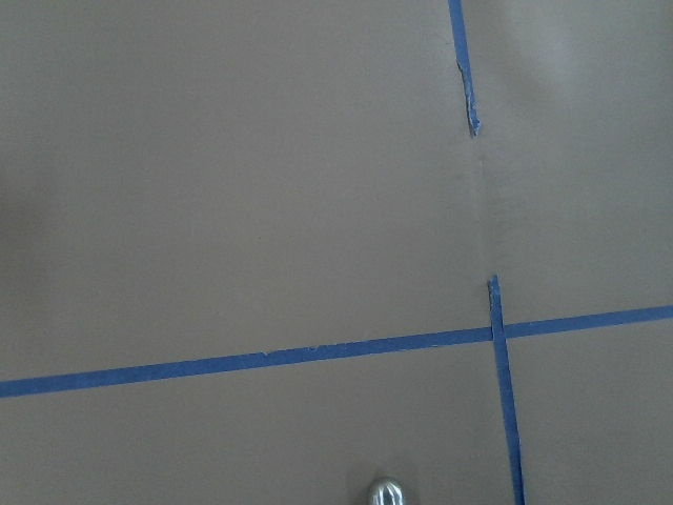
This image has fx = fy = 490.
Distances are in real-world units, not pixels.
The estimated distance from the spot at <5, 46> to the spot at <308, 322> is 27.6 cm.
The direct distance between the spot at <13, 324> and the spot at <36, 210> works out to 7.4 cm.
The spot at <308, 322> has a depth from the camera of 33.5 cm.
